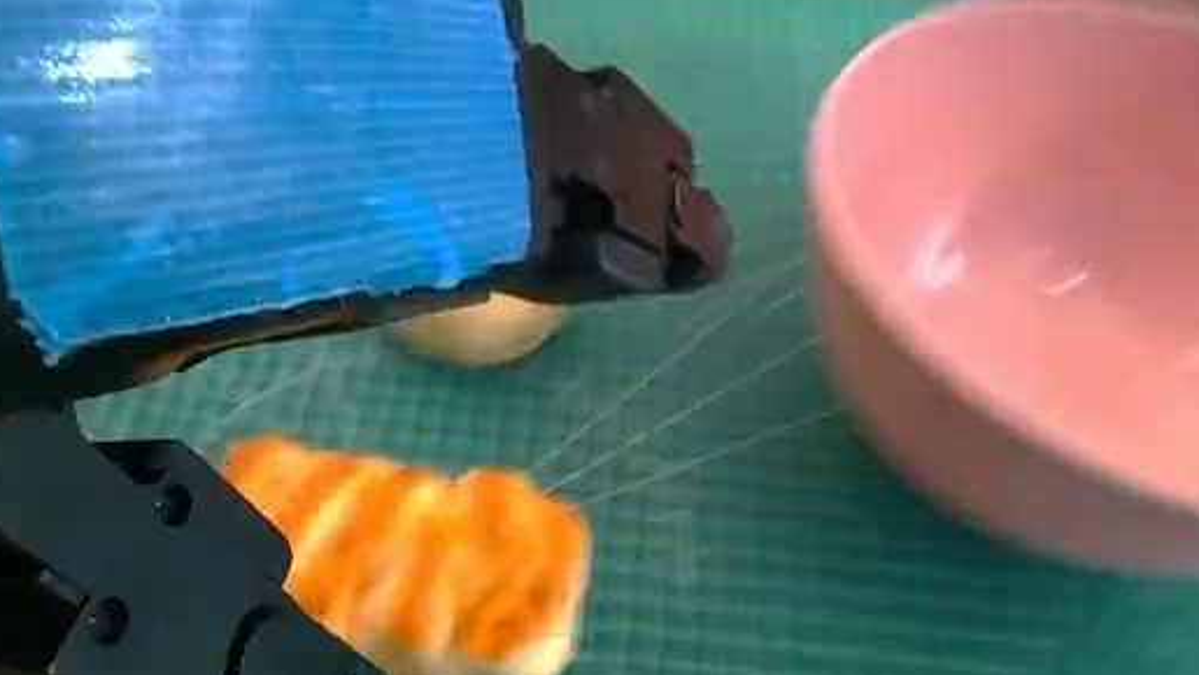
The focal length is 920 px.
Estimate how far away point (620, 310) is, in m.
0.336
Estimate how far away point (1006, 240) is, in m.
0.317
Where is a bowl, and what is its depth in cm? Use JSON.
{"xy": [1055, 315], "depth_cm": 31.4}
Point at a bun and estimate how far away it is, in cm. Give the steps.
Location: (476, 329)
Edges: (399, 348), (572, 314)
Size in the image = √((572 − 399)² + (348 − 314)²) = 176 px
Physical size ≈ 6.3 cm
Depth = focal length × physical size ÷ size in the image = 920 × 6.3 ÷ 176 = 32.9 cm
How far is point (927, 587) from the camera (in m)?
0.276
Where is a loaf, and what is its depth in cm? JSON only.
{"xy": [417, 566], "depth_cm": 23.2}
